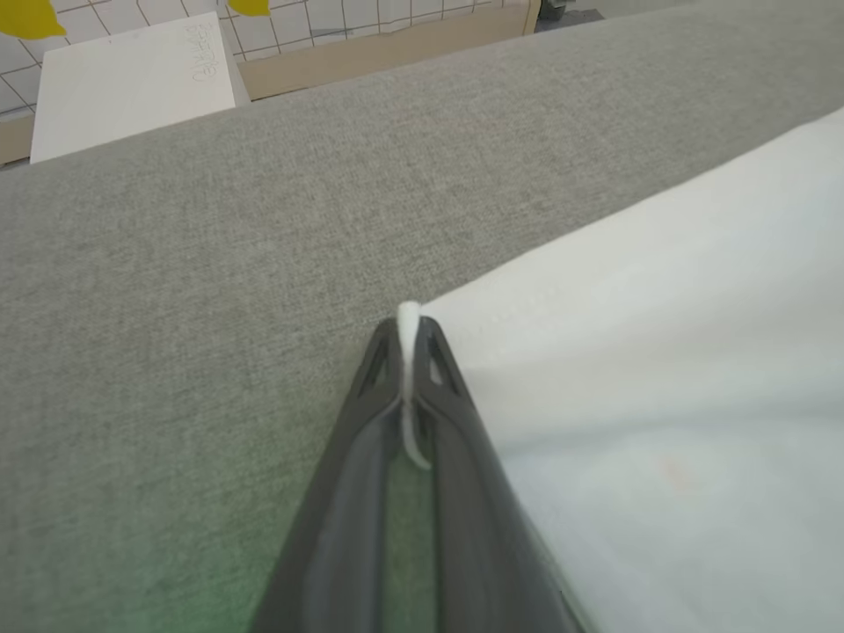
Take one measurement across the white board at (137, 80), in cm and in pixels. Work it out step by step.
Actual size ≈ 22.3 cm
Opposite edges: (37, 108), (231, 54)
Size in pixels = √((231 − 37)² + (108 − 54)²) = 201 px
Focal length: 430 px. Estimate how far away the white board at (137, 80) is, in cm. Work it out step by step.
Depth = focal length × actual size ÷ size in pixels = 430 × 22.3 ÷ 201 = 47.7 cm
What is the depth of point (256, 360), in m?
0.090
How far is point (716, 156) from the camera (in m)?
0.114
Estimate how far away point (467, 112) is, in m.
0.123
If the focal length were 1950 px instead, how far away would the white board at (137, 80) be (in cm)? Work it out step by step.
Depth = focal length × actual size ÷ size in pixels = 1950 × 22.3 ÷ 201 = 216.3 cm
